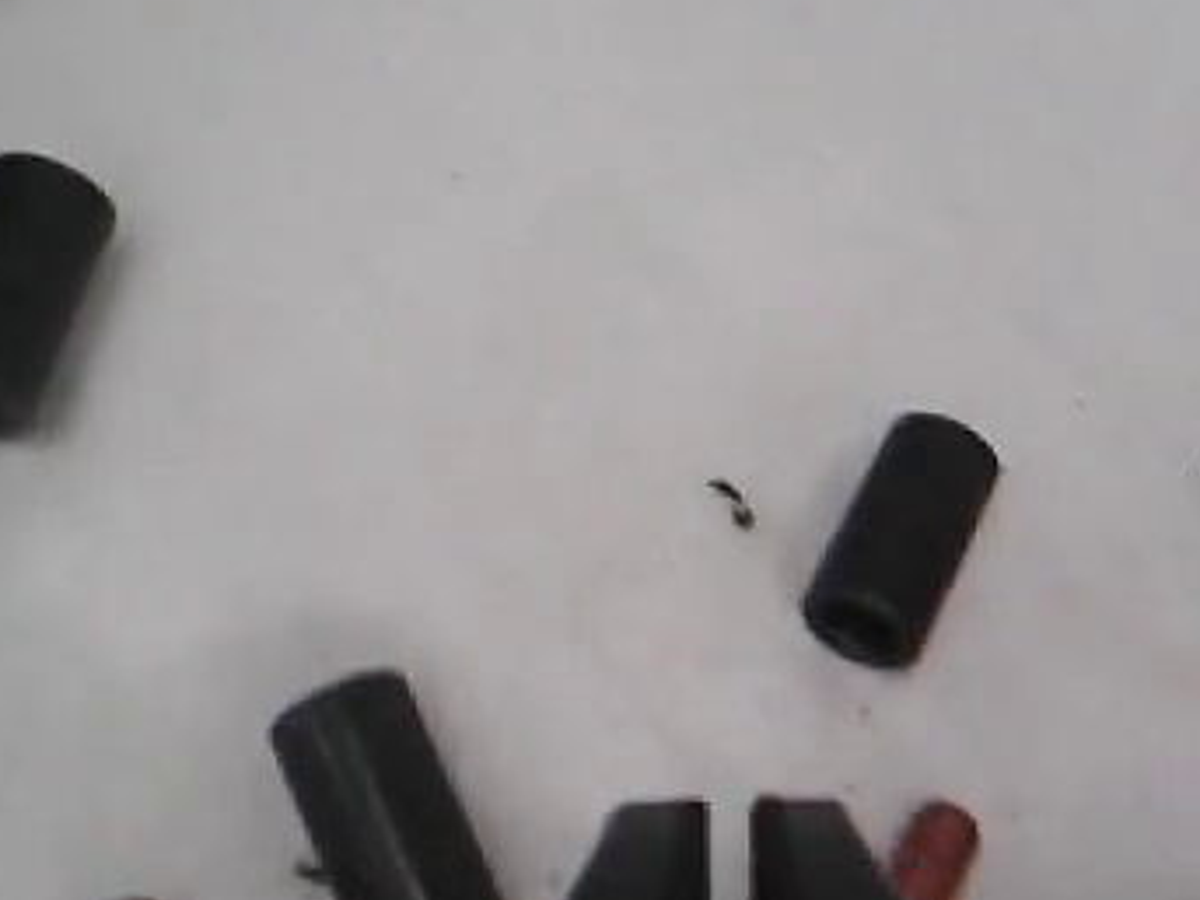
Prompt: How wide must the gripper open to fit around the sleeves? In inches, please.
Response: 0.7 inches

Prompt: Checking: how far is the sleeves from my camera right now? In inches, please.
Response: 9.2 inches

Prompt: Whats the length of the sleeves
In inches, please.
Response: 1.5 inches

